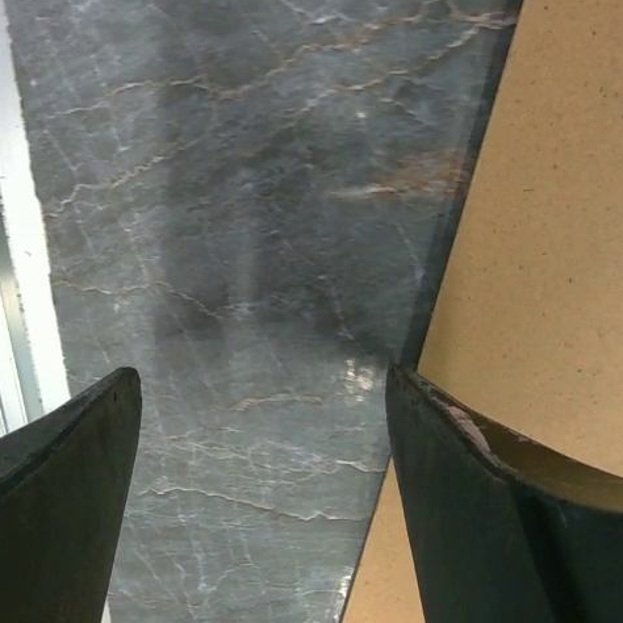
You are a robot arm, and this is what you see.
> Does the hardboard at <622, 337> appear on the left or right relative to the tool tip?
It's right for the hardboard at <622, 337>.
